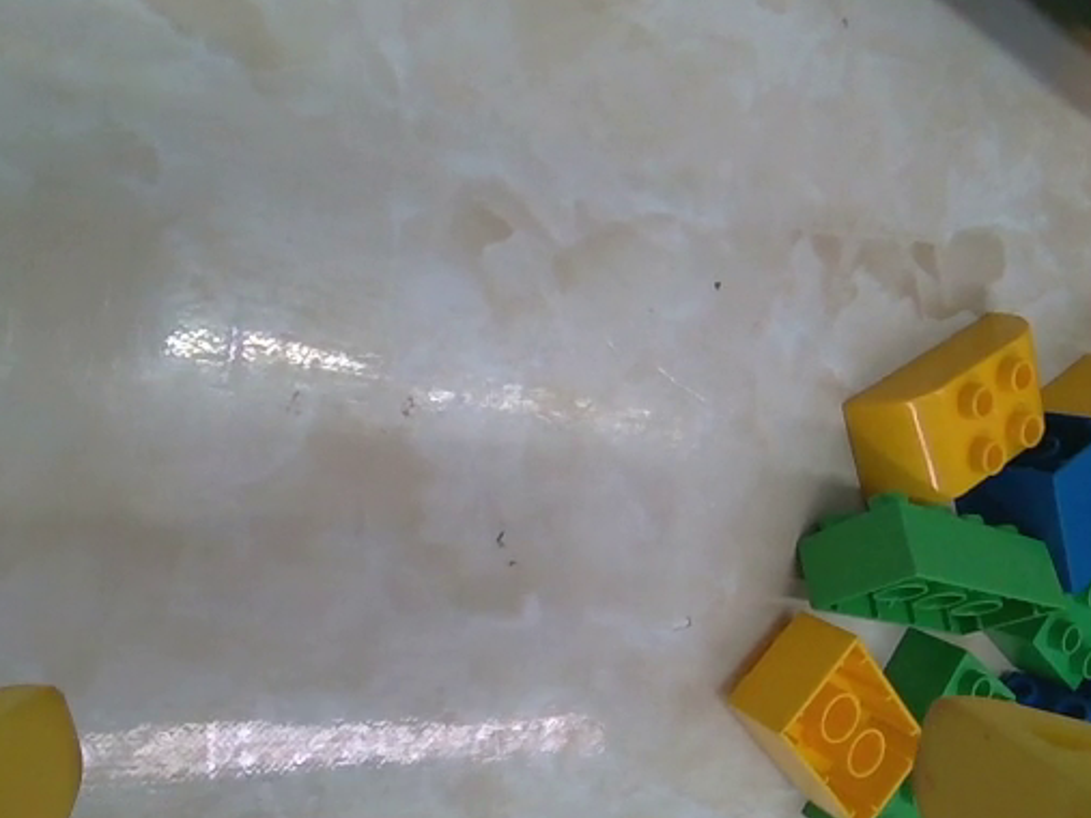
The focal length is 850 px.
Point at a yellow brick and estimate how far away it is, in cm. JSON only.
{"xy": [956, 414], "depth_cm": 21.5}
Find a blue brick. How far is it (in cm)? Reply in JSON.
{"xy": [1066, 489], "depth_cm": 22.3}
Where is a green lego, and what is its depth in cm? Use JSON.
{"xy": [902, 560], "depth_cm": 19.9}
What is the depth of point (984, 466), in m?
0.22
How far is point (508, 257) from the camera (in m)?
0.18
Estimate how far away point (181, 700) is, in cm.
16.2
